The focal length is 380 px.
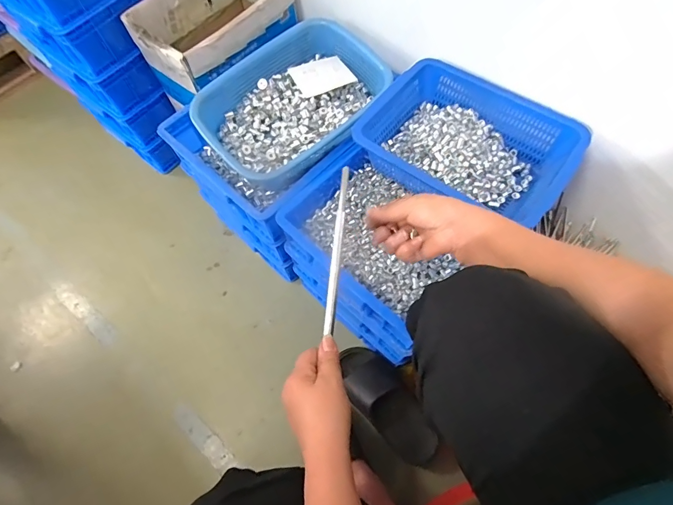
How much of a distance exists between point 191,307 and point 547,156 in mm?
790

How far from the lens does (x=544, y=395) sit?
0.323 meters

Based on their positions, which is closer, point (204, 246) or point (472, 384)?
point (472, 384)

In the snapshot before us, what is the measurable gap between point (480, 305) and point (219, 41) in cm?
67.5

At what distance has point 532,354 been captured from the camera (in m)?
0.333

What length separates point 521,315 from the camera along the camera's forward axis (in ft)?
1.126

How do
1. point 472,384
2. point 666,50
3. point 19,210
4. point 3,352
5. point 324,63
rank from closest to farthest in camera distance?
point 472,384 → point 666,50 → point 324,63 → point 3,352 → point 19,210

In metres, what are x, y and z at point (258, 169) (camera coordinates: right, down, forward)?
(-0.139, -0.147, 0.664)

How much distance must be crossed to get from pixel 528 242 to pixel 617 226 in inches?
16.76

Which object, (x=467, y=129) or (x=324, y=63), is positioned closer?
(x=467, y=129)

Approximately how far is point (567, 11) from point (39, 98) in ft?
4.942

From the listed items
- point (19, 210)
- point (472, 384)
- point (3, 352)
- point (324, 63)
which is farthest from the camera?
point (19, 210)

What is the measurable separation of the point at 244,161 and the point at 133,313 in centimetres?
46.3

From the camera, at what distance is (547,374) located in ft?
1.077

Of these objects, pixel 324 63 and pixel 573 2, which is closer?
pixel 573 2

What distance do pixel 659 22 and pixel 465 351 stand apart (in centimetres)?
52.7

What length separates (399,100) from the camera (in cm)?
65.8

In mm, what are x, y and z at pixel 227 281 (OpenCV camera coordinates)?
(-264, 71, 909)

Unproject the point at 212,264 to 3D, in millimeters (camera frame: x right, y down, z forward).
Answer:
(-310, 31, 939)

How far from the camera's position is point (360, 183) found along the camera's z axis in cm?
70.2

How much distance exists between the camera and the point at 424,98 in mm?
687

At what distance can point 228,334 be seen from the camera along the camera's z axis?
84.4 centimetres

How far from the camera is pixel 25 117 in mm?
1245
